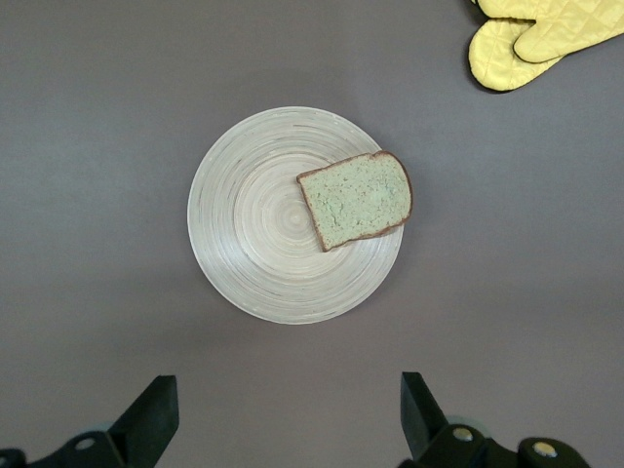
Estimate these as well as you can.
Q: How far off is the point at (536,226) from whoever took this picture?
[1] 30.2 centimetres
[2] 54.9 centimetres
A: [2] 54.9 centimetres
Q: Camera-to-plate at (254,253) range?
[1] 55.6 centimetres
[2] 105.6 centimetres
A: [1] 55.6 centimetres
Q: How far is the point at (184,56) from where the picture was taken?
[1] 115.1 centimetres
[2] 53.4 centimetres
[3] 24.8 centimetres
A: [2] 53.4 centimetres
